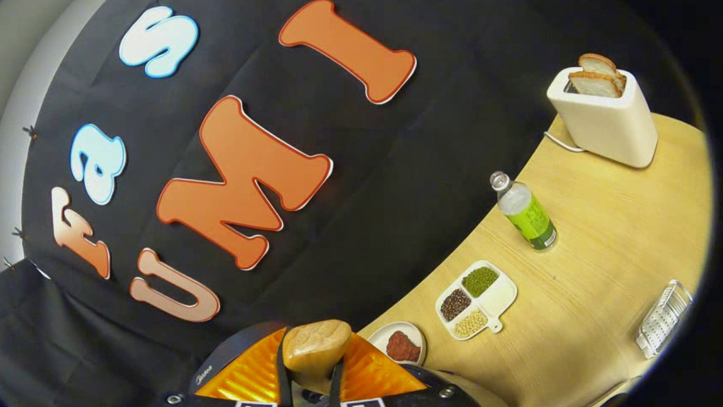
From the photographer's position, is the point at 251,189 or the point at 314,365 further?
the point at 251,189

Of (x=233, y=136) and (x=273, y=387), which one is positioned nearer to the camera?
(x=273, y=387)

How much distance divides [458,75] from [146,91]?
0.755 meters

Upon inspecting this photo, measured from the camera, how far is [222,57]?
1.517 feet

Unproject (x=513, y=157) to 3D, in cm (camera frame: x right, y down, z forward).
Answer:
(42.4, -14.0, 65.3)

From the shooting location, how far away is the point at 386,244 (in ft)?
2.243

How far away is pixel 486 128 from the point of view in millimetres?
616

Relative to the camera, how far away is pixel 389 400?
6.9 centimetres

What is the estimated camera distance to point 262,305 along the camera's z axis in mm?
699

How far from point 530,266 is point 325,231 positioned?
474mm

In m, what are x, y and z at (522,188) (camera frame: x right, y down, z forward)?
(0.275, -0.028, 0.399)

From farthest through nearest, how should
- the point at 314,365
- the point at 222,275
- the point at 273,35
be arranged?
the point at 222,275
the point at 273,35
the point at 314,365

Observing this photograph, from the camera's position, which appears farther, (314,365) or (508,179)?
(508,179)

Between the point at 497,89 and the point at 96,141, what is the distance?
1083mm

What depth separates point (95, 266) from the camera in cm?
56.9

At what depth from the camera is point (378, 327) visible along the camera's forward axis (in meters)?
0.711

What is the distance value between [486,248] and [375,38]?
23.57 inches

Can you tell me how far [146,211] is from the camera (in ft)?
1.781

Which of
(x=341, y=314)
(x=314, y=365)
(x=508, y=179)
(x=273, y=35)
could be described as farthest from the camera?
(x=341, y=314)

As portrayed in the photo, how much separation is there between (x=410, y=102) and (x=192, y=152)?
514 millimetres

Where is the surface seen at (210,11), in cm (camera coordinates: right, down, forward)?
(-31.9, -53.0, 41.1)

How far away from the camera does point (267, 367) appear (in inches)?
3.53

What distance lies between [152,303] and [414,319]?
0.857 meters
